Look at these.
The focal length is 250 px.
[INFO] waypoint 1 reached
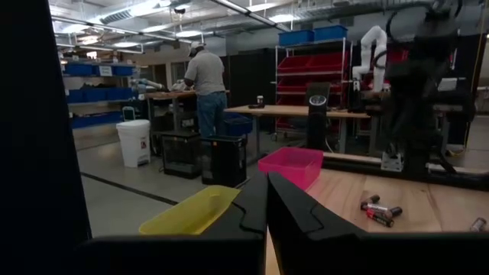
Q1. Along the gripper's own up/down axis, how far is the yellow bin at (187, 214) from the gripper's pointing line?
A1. down 209 mm

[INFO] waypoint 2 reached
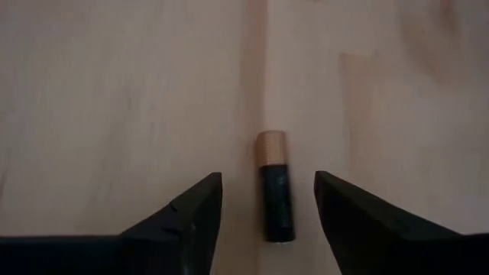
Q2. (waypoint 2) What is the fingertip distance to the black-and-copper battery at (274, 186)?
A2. 4 mm

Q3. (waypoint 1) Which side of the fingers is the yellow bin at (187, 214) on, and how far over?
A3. left 111 mm

